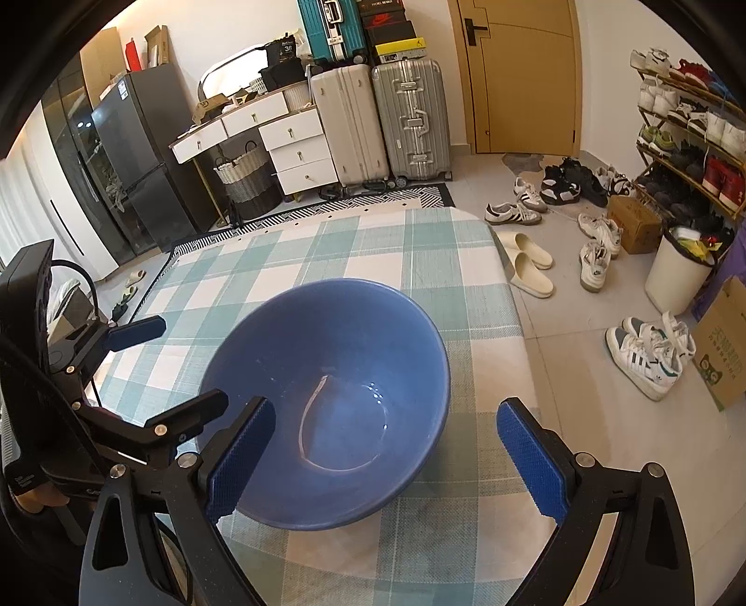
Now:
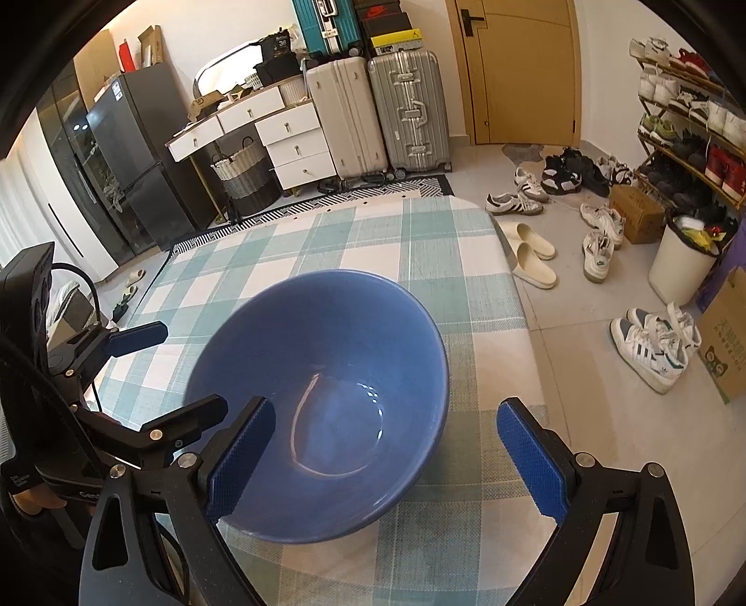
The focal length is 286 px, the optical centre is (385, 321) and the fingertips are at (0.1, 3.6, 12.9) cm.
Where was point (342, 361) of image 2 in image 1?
[348, 364]
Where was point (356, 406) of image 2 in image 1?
[362, 407]
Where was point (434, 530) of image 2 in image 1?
[433, 524]
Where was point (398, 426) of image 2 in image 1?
[401, 426]
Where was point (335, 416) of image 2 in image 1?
[341, 416]
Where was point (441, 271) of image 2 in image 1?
[441, 280]
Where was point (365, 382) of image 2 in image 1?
[370, 385]
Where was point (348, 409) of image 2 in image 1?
[354, 409]
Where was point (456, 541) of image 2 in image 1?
[454, 536]
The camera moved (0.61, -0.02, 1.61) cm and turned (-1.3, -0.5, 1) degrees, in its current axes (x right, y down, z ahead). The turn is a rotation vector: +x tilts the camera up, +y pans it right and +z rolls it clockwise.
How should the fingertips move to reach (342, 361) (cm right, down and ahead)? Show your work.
Same point in image 1: (348, 364)
Lens distortion: small
Corrected for the turn = (348, 364) rotated by (1.3, 0.5, -1) degrees = (351, 358)
Disparity in x = 351 - 342 = 9 px, too small to triangulate
Estimated depth ≈ 22.9 cm
Right of the camera = (x - centre x) · depth / focal length = (342 - 385) · 22.9 / 286 = -3.4 cm
Down from the camera = (y - centre y) · depth / focal length = (361 - 321) · 22.9 / 286 = 3.2 cm
From the fingertips = (right, down, depth) - fingertips = (-3.4, 3.2, 22.9) - (0.1, 3.6, 12.9) = (-3.5, -0.4, 10.0) cm
Between the fingers? no
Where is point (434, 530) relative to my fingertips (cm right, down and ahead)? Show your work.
Same point in image 1: (433, 524)
Lens distortion: too large to triangulate
Estimated depth ≈ 17.5 cm
Right of the camera ≈ 3.8 cm
Down from the camera ≈ 16.2 cm
From the fingertips = (right, down, depth) - fingertips = (3.8, 16.2, 17.5) - (0.1, 3.6, 12.9) = (3.7, 12.6, 4.6) cm
Between the fingers? no
